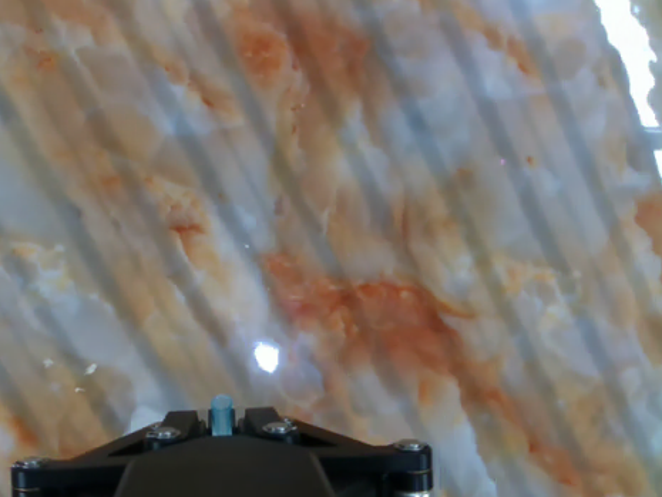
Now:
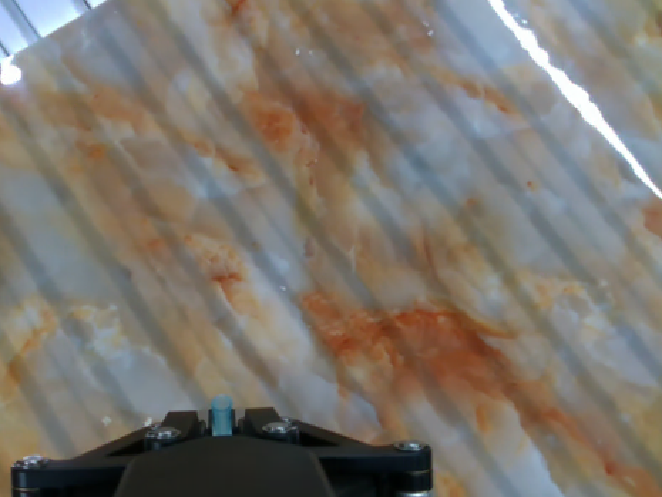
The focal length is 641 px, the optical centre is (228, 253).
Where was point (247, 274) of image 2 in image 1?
[209, 226]
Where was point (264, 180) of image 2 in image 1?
[241, 121]
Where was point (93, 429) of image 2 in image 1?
[34, 369]
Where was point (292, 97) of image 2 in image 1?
[287, 21]
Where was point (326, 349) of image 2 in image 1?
[282, 313]
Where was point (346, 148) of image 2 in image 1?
[339, 94]
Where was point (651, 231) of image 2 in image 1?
[639, 225]
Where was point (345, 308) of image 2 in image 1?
[308, 273]
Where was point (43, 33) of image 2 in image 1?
out of view
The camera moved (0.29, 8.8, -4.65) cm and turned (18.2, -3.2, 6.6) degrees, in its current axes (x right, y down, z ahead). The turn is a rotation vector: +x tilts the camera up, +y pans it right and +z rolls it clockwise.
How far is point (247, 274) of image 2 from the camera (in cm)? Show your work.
In image 1: (209, 226)
Lens distortion: small
Corrected for the turn = (209, 226) rotated by (-18.2, 3.2, -6.6) degrees = (254, 434)
Shift in y = 434 - 274 = 160 px
Pixels from centre = 434 - 253 = 181 px
Depth = (focal length × move down - pixels from centre × move ahead) / shift = (641 × 8.8 - 181 × (-4.65)) / 160 = (5640.8 - (-841.65)) / 160 = 6482.45 / 160 = 40.5 cm
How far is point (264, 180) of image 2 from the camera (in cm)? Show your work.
In image 1: (241, 121)
Lens distortion: small
Corrected for the turn = (241, 121) rotated by (-18.2, 3.2, -6.6) degrees = (273, 324)
Shift in y = 324 - 180 = 144 px
Pixels from centre = 324 - 253 = 71 px
Depth = (focal length × move down - pixels from centre × move ahead) / shift = (641 × 8.8 - 71 × (-4.65)) / 144 = (5640.8 - (-330.15)) / 144 = 5970.95 / 144 = 41.5 cm
